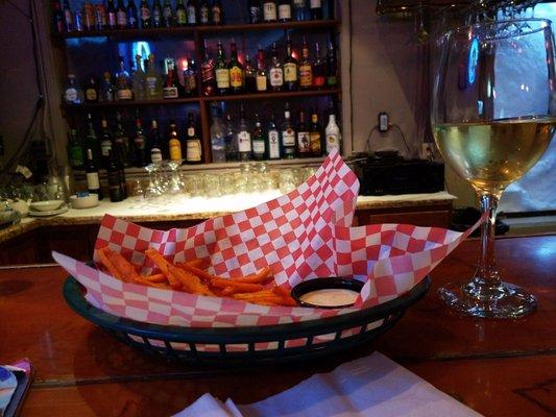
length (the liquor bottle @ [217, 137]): 1.0 ft.
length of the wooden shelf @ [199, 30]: 4.7 ft.
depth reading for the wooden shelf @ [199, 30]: 11.6 ft.
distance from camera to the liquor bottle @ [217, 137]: 12.4 ft.
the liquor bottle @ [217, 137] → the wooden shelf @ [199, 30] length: 1.9 ft.
